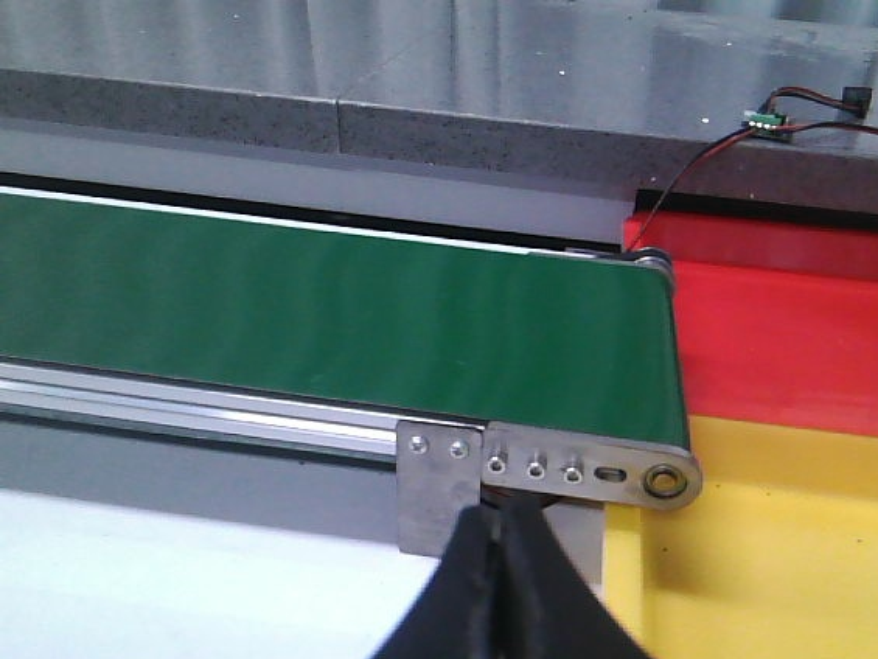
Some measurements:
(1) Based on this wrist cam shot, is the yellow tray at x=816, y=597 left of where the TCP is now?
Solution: Nope.
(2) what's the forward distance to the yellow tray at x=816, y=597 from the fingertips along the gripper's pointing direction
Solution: 16.0 centimetres.
